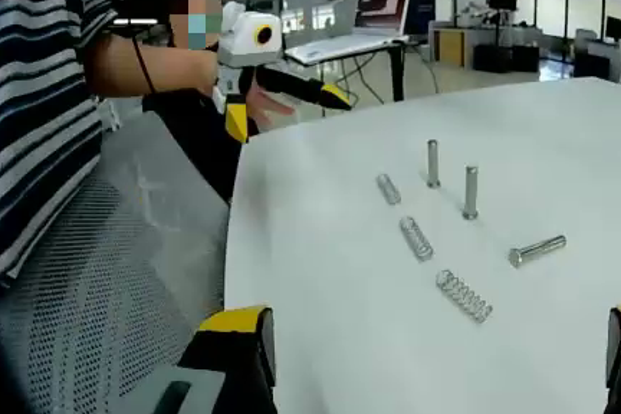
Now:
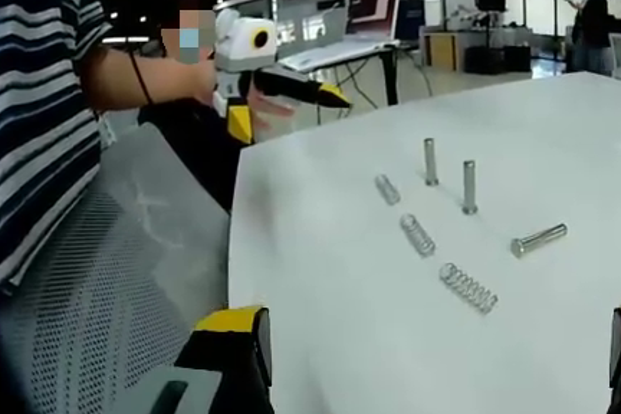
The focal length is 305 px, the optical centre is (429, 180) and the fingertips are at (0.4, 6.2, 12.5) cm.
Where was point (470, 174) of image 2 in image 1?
[473, 180]
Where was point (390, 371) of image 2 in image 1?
[383, 376]
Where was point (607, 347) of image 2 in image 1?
[603, 348]
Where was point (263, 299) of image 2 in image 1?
[266, 300]
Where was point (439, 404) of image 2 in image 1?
[431, 411]
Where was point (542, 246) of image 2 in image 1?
[540, 256]
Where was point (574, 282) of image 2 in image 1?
[571, 293]
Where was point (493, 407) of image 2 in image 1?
out of view
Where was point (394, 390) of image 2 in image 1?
[387, 395]
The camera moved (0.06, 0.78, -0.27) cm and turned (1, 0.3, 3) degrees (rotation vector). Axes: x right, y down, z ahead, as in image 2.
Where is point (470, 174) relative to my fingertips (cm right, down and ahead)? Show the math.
In image 1: (473, 180)
Lens distortion: small
Corrected for the turn = (473, 180) rotated by (-1, -0.3, -3) degrees = (471, 183)
Shift in y = 183 - 174 = 9 px, too small to triangulate
Depth by eye: about 30.1 cm
Right of the camera = (x - centre x) * depth / focal length = (470 - 429) * 30.1 / 305 = 4.0 cm
Down from the camera = (y - centre y) * depth / focal length = (174 - 180) * 30.1 / 305 = -0.6 cm
Offset = (right, down, depth) - fingertips = (4.0, -0.6, 30.1) - (0.4, 6.2, 12.5) = (3.6, -6.8, 17.6) cm
Between the fingers? no
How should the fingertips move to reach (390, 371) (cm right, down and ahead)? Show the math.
In image 1: (383, 376)
Lens distortion: too large to triangulate
Depth by eye: about 17.1 cm
Right of the camera: about -2.6 cm
Down from the camera: about 12.6 cm
Offset = (right, down, depth) - fingertips = (-2.6, 12.6, 17.1) - (0.4, 6.2, 12.5) = (-3.0, 6.4, 4.6) cm
Between the fingers? no
